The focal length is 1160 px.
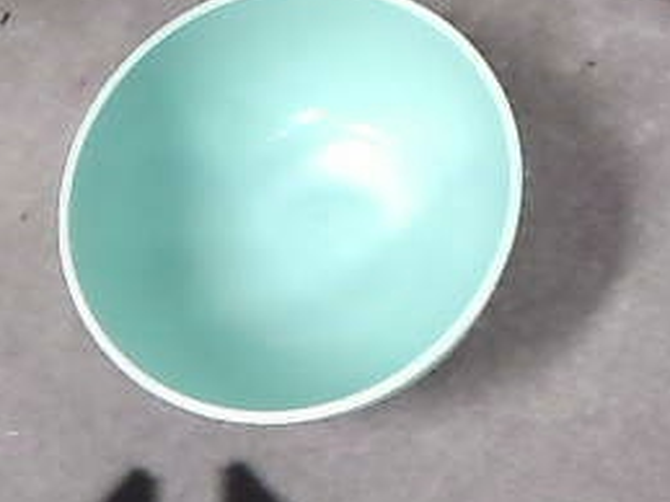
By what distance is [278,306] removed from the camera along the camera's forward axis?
33.8 cm

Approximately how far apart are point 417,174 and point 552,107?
0.043 meters

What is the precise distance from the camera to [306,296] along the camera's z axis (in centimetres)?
33.9

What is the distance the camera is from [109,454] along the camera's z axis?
34.2cm

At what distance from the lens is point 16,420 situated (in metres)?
0.351

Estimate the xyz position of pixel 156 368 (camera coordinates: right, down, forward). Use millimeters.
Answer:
(-45, 30, 294)

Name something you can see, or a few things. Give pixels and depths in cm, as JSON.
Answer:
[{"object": "bowl", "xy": [288, 195], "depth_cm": 35.0}]

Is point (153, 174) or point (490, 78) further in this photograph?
point (153, 174)

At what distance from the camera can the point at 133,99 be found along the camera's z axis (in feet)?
1.054

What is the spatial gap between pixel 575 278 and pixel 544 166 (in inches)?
1.34

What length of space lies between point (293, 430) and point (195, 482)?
32 millimetres

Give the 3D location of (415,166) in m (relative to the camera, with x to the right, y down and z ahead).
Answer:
(0.023, -0.024, 0.341)

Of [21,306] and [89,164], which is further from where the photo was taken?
[21,306]

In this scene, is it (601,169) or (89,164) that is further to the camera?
(601,169)

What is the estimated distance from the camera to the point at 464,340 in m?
0.331

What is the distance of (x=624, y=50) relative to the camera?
34.6 cm

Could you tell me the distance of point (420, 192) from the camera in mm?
340

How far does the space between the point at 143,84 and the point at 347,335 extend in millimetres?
91
